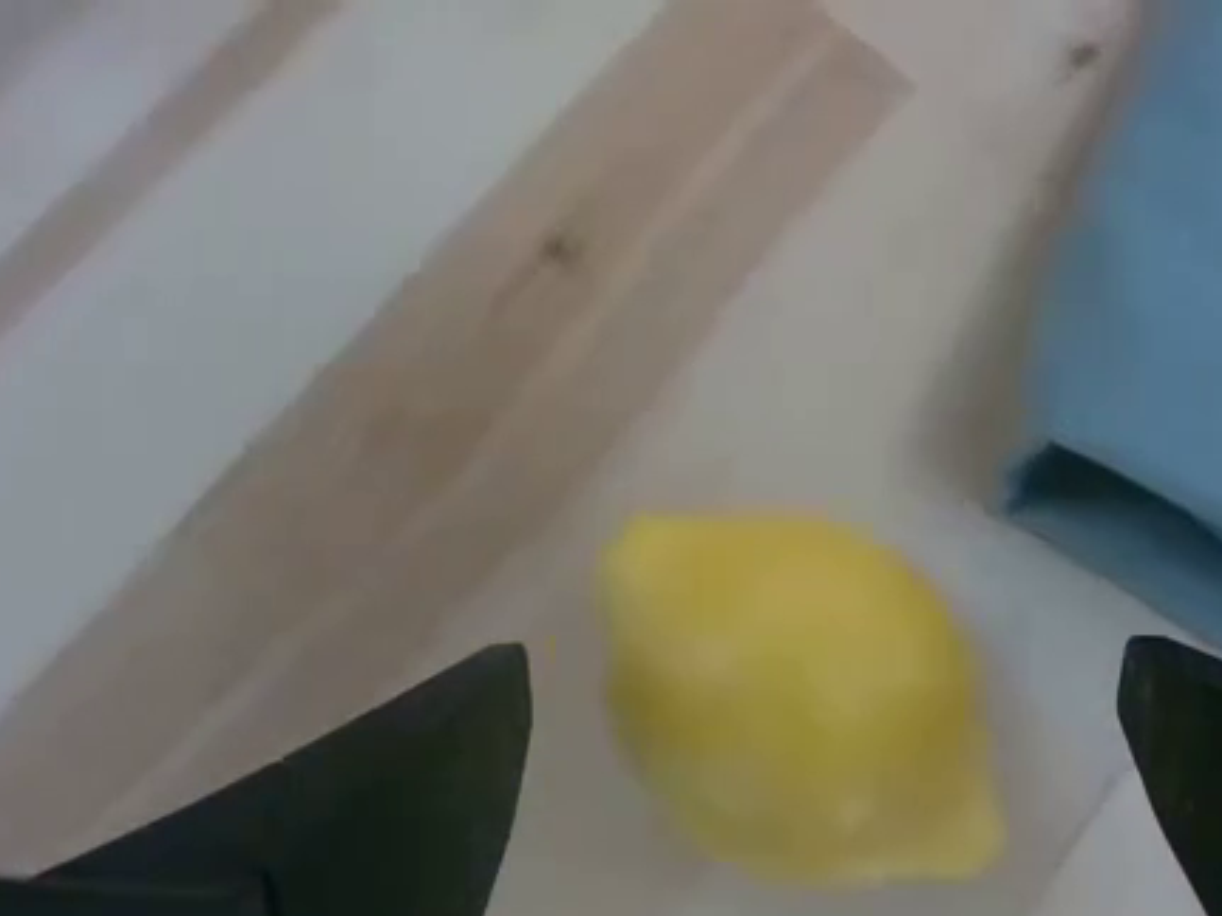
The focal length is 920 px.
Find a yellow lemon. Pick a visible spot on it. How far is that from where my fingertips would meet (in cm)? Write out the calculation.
Where the fingertips would meet: at (830, 672), depth ≈ 10.9 cm
Yellow lemon: at (803, 696), depth ≈ 12.0 cm
Forward = object depth − fingertip depth = 12.0 − 10.9 = 1.1 cm
Right of the fingertips ≈ -0.2 cm
Down from the fingertips ≈ 0.5 cm
Total distance = √(forward² + right² + down²) = √(1.1² + (-0.2)² + 0.5²) = 1.2 cm
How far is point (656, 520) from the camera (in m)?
0.134
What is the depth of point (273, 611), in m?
0.130
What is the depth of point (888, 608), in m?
0.127
